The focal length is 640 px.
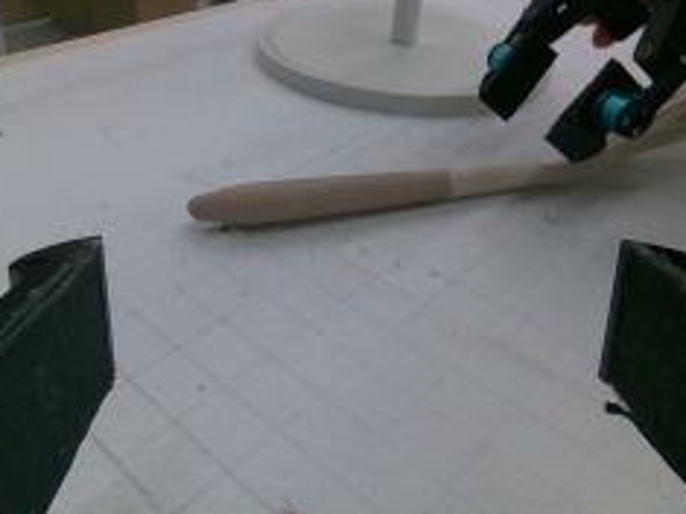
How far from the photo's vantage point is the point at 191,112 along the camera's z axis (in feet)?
1.193

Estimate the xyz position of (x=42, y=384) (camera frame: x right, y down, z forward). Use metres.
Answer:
(-0.037, 0.016, 0.076)

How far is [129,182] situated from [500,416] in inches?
7.75

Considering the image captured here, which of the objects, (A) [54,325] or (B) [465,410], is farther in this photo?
(B) [465,410]

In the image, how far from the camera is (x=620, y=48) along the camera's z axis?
1.663ft

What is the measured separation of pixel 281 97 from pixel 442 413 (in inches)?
9.72

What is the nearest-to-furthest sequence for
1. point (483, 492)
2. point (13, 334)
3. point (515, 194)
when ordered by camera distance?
point (13, 334) < point (483, 492) < point (515, 194)

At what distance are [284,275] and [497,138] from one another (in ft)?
0.569

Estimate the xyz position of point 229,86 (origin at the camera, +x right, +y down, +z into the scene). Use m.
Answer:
(-0.073, -0.109, 0.399)

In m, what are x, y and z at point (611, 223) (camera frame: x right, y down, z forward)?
(0.122, -0.016, 0.298)

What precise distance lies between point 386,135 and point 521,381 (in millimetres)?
180

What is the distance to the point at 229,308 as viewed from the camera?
0.231 meters

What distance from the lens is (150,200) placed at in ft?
0.939

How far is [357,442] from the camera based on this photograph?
7.43 inches

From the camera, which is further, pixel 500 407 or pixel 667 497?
pixel 500 407

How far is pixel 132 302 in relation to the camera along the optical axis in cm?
23.0

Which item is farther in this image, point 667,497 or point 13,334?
point 667,497

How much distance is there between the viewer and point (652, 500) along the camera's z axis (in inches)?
7.17

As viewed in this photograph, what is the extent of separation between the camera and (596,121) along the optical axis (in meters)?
0.269

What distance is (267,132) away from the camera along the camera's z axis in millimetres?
349

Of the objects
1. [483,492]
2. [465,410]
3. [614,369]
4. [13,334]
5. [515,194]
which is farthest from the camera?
[515,194]

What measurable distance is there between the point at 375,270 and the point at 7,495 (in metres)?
0.196

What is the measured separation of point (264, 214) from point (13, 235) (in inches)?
4.18
